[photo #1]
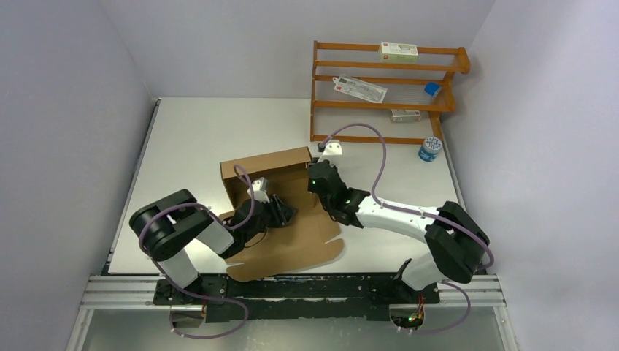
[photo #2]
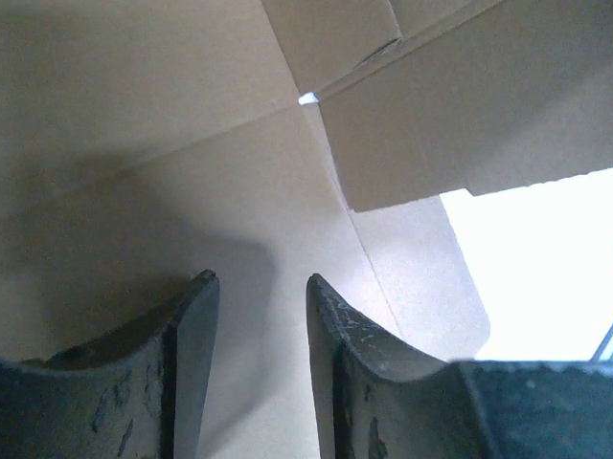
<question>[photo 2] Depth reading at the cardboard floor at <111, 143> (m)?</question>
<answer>Estimated at 0.131 m.</answer>
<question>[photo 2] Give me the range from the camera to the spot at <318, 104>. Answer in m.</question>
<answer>0.199 m from the camera.</answer>
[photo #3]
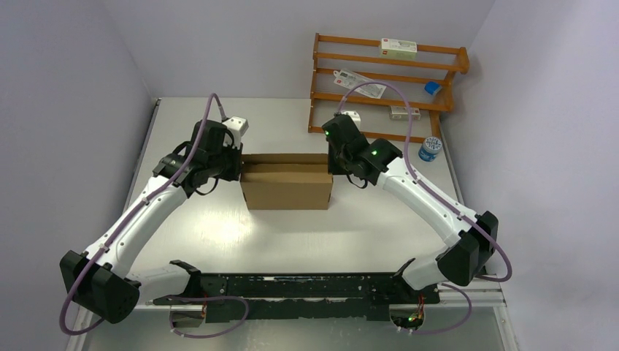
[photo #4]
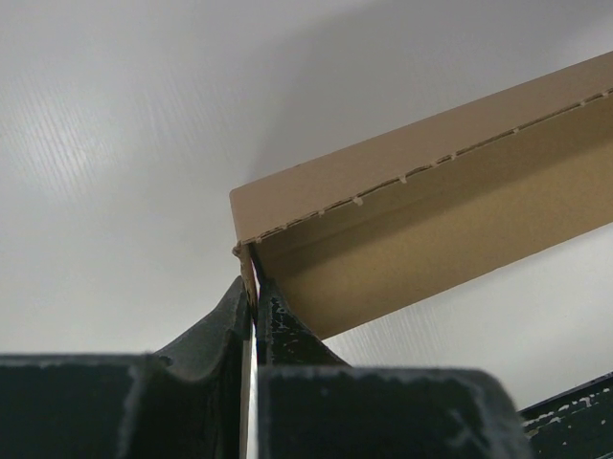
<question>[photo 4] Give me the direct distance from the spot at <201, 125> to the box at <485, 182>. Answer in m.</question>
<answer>approx 0.224 m</answer>
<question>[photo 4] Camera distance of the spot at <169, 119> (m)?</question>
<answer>I'd say 0.317 m.</answer>
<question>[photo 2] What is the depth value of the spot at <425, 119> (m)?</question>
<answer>Looks like 0.165 m.</answer>
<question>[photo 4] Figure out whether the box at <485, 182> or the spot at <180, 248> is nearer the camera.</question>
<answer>the box at <485, 182></answer>
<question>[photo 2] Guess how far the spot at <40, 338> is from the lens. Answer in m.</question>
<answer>The spot at <40, 338> sits about 0.110 m away.</answer>
